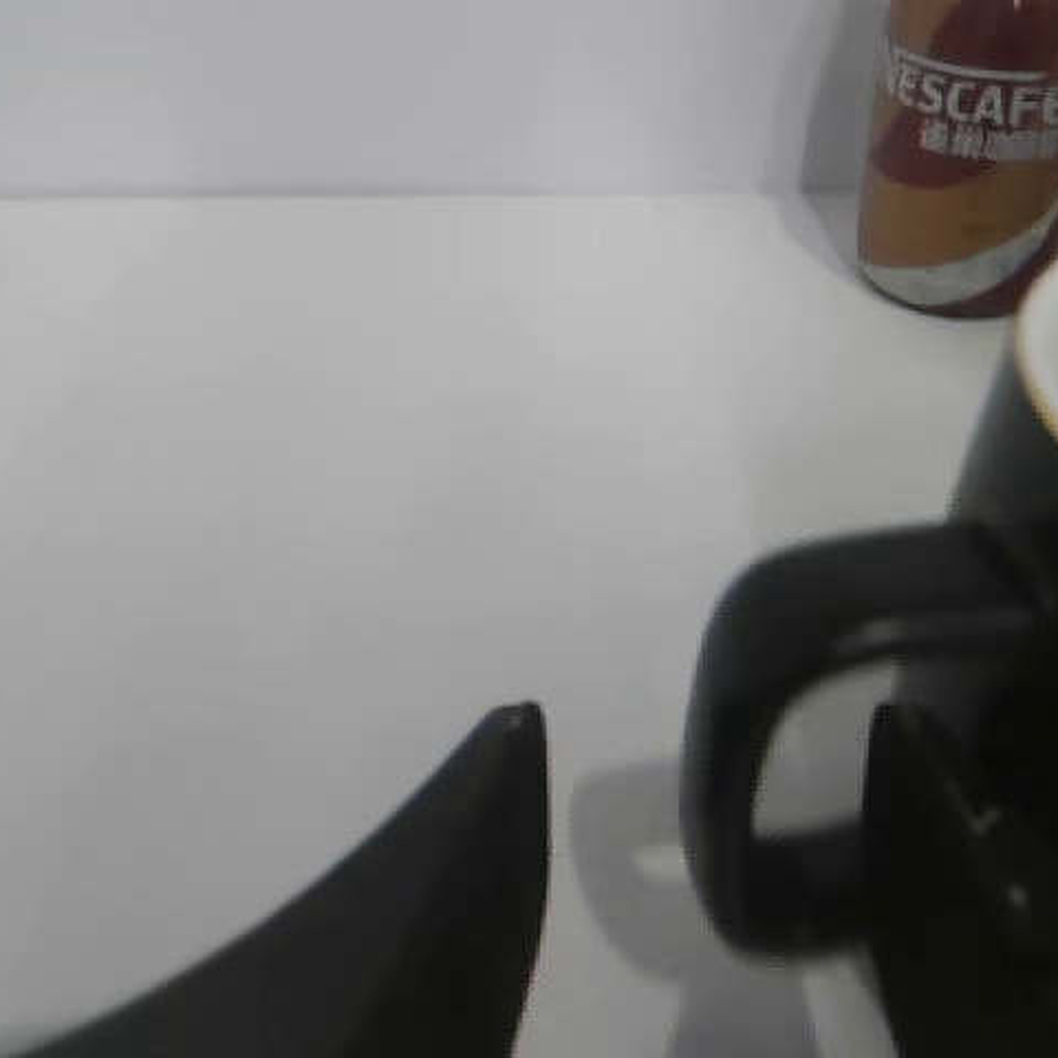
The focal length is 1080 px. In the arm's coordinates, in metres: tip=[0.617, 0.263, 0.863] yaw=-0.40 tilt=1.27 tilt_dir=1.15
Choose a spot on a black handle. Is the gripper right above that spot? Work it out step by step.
Black handle: at (818, 611)
Going straight down, the gripper lands at: (699, 777)
Offset right in the picture ≈ 0.009 m
Offset up in the picture ≈ -0.001 m
Picture right, in the arm's axes = (cos(yaw), sin(yaw)) = (cos(-0.40), sin(-0.40)) = (0.921, -0.389)
Picture up, in the arm's axes = (-sin(yaw), cos(yaw)) = (0.389, 0.921)
Move = offset right × picture right + offset up × picture up = 0.009 × (0.921, -0.389) + (-0.001) × (0.389, 0.921) = (0.008, -0.004) m
New position = tip + move = (0.617, 0.263) + (0.008, -0.004) = (0.625, 0.259) m
Distance to move = √(0.008² + (-0.004)²) = 0.009 m
Lined up (within 0.02 m)? 0.009 < 0.02, so yes
